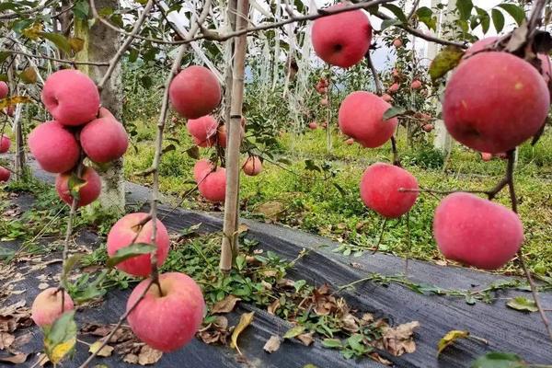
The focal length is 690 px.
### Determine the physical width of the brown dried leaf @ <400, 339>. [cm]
5.5 cm

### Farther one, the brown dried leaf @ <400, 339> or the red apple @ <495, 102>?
The brown dried leaf

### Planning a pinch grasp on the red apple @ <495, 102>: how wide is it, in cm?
8.6 cm

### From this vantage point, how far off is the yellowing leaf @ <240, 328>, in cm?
128.5 cm

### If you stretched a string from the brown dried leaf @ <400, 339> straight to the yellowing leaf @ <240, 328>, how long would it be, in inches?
11.8 in

